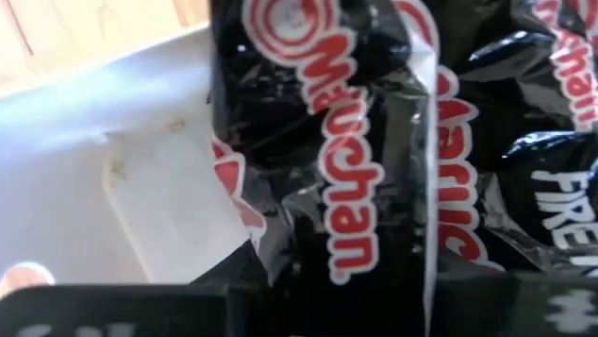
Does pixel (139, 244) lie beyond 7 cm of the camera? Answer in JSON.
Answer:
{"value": true}
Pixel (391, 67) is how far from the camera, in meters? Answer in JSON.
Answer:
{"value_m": 0.061}
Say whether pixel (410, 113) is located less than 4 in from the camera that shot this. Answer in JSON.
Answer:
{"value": true}
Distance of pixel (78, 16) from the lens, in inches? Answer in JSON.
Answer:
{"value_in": 5.4}
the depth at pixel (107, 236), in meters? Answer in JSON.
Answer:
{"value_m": 0.164}
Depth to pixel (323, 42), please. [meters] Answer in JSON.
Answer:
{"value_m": 0.062}
